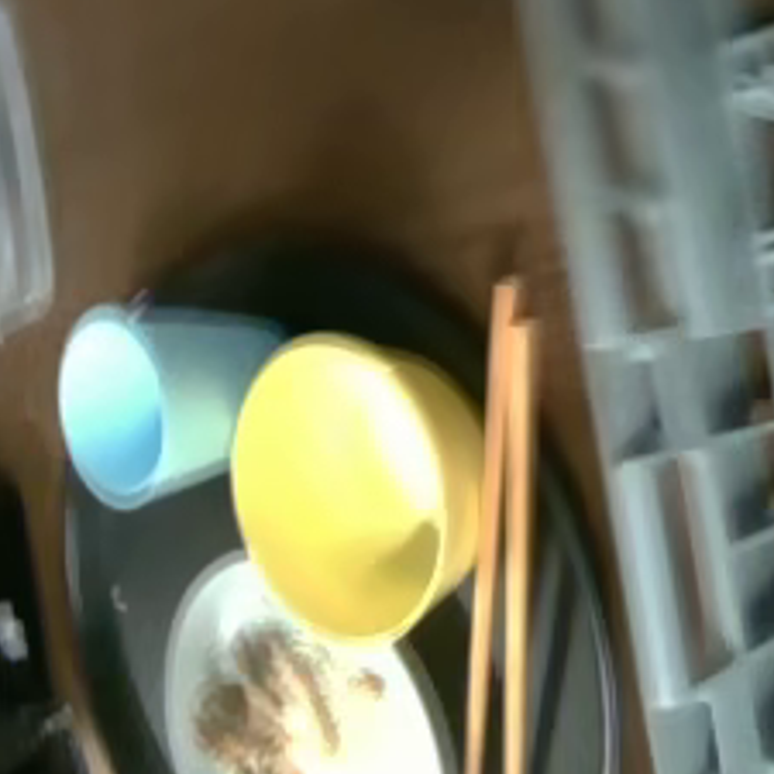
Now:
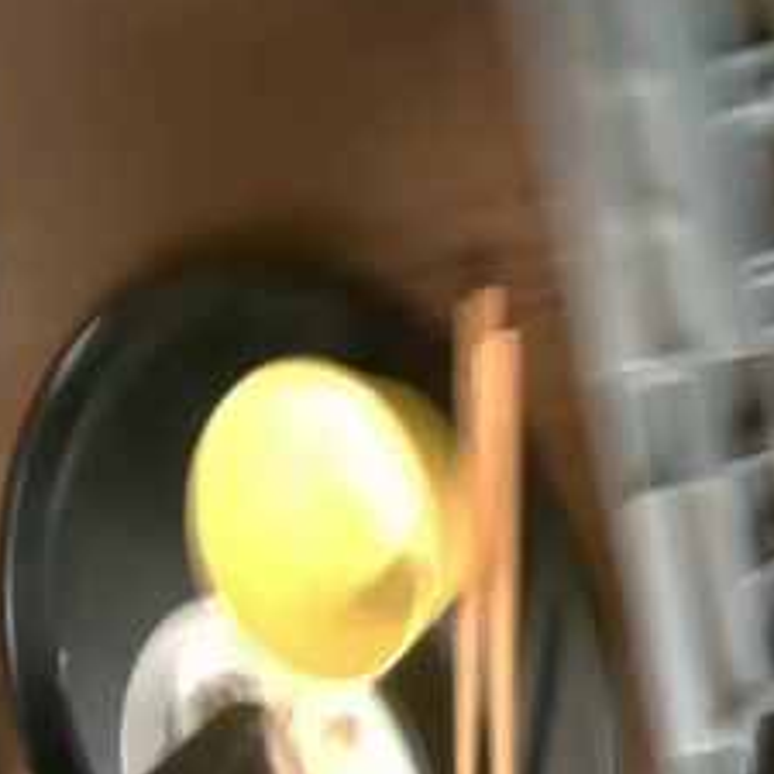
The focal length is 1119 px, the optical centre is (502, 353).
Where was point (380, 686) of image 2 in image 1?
[400, 643]
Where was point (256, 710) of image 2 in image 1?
[288, 658]
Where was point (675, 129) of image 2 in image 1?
[659, 115]
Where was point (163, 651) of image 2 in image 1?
[204, 605]
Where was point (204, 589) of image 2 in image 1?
[242, 549]
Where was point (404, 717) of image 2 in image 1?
[421, 672]
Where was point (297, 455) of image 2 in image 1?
[325, 428]
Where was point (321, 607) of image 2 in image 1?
[348, 570]
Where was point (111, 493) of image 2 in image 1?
hidden
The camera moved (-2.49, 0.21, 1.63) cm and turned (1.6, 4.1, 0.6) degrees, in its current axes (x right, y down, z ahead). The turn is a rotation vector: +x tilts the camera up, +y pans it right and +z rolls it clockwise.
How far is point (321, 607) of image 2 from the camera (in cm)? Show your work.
Match in image 1: (348, 570)
Lens distortion: small
Without the rotation = (348, 570) rotated by (-1.6, -4.1, -0.6) degrees = (267, 608)
Parallax in x = 267 - 321 = -54 px
Pixels from centre = 267 - 502 = -235 px
Depth = (focal length × move right - pixels from centre × move ahead) / parallax = (1119 × (-2.49) - (-235) × 1.63) / (-54) = (-2786.31 - (-383.05)) / (-54) = -2403.26 / (-54) = 44.5 cm
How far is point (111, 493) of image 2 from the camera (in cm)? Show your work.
Match in image 1: hidden, so can't triangulate
Depth ≈ 55.3 cm
